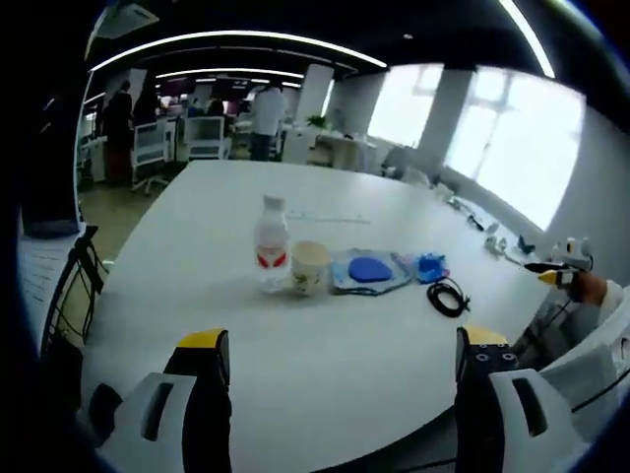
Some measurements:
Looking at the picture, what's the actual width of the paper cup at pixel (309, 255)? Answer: approx. 6.1 cm
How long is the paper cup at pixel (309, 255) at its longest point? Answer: approx. 9.3 cm
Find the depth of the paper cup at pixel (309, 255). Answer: approx. 35.5 cm
